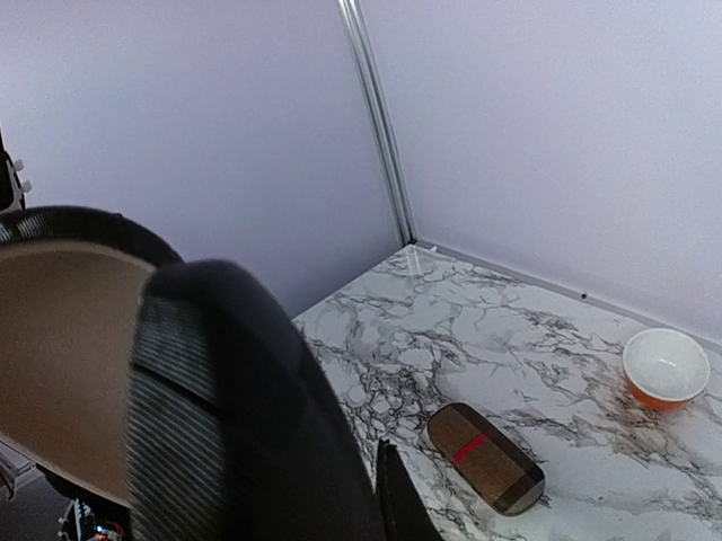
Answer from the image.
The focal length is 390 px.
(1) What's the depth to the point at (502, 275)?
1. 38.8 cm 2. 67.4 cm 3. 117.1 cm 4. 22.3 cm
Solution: 2
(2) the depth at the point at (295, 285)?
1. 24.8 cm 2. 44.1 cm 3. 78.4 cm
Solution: 3
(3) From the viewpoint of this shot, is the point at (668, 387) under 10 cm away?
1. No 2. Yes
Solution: 1
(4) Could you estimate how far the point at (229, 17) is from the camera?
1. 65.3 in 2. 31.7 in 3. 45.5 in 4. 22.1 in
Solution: 4
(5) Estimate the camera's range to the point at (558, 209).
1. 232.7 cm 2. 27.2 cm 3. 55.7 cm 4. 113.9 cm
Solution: 3
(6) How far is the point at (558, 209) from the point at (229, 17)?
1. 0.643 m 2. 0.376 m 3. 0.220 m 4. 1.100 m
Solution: 1
